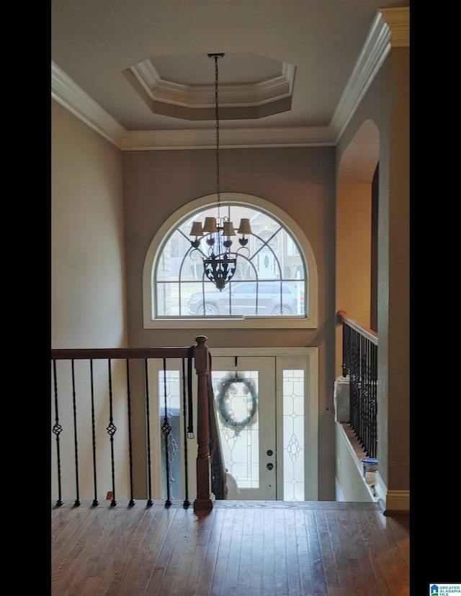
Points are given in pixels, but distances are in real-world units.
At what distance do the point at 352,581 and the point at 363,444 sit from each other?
1.90 metres

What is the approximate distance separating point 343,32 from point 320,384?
11.6 feet

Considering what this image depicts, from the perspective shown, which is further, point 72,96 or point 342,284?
point 342,284

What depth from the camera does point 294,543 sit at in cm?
246

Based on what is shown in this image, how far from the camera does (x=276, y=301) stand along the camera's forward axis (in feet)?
17.9

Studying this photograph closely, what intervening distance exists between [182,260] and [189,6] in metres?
3.20

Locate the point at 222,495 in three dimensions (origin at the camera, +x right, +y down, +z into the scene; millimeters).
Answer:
(-57, 1479, 3568)

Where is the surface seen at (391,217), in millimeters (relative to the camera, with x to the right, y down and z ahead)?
(929, -464, 2754)

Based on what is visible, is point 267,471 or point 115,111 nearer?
point 115,111

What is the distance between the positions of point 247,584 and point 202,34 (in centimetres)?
298

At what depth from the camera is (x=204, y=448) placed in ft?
9.30

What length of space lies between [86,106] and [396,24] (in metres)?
2.53

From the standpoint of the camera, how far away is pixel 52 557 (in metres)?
2.36

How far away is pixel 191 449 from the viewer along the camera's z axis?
5543 millimetres

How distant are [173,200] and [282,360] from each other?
7.14 ft

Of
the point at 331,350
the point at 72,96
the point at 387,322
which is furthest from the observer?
the point at 331,350

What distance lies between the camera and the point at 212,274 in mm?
3996

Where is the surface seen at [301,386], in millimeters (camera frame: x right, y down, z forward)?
(805, 1009, 5410)

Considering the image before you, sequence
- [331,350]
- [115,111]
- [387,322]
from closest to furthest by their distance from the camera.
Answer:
[387,322], [115,111], [331,350]

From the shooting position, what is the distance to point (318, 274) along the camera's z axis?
17.3 ft

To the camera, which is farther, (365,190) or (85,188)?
(365,190)

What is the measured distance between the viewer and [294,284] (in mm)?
5422

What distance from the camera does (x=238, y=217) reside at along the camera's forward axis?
543cm
